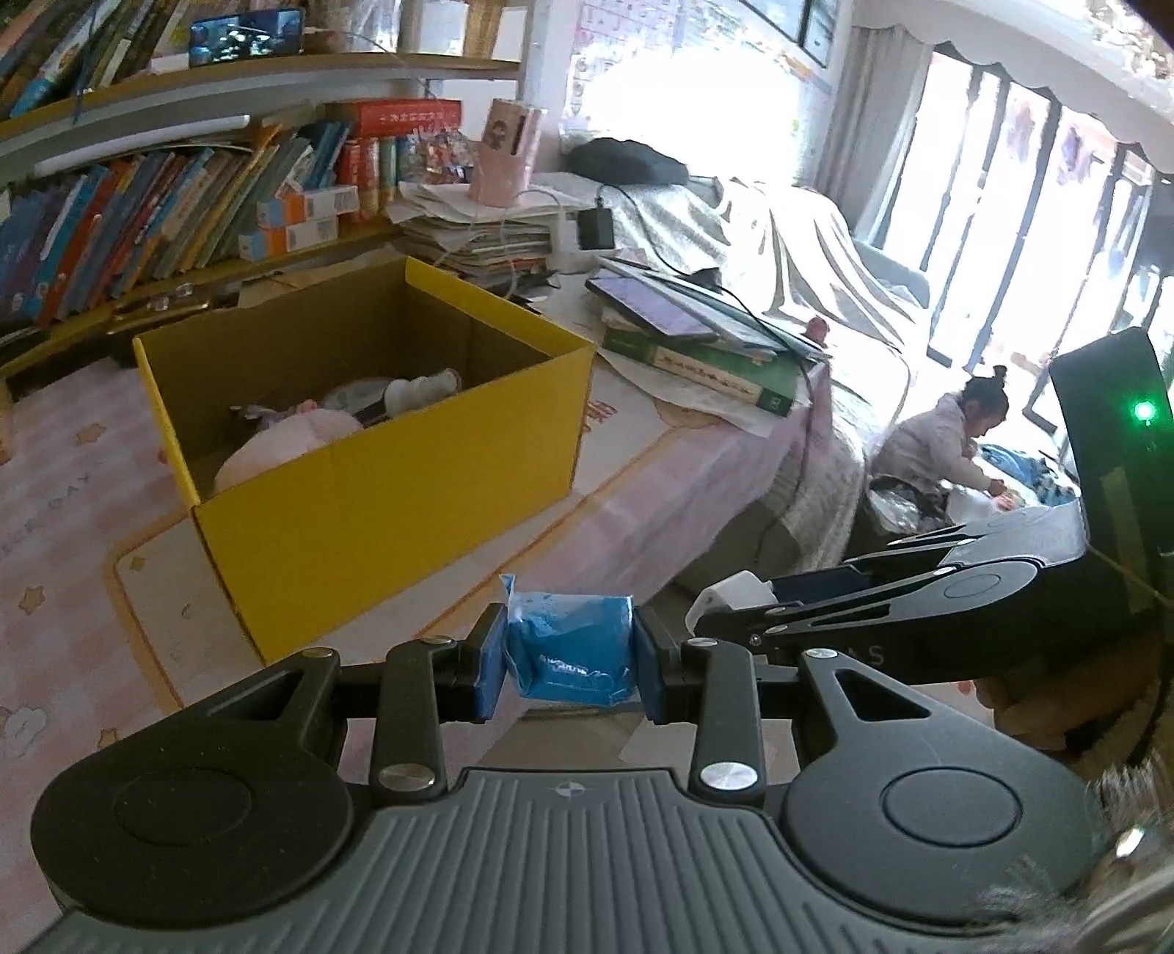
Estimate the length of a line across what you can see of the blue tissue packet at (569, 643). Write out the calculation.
Real span ≈ 2.8 cm
Endpoints: (569, 594), (569, 704)
Span in pixels = 704 − 594 = 110 px
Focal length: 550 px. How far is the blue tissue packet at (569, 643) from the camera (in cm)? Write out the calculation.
Distance from the camera = focal length × real span / span in pixels = 550 × 2.8 / 110 = 14.0 cm
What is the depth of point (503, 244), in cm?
69.5
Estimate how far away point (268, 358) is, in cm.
36.8
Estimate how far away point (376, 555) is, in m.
0.271
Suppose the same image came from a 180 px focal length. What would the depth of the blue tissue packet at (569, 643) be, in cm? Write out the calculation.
Distance from the camera = focal length × real span / span in pixels = 180 × 2.8 / 110 = 4.6 cm
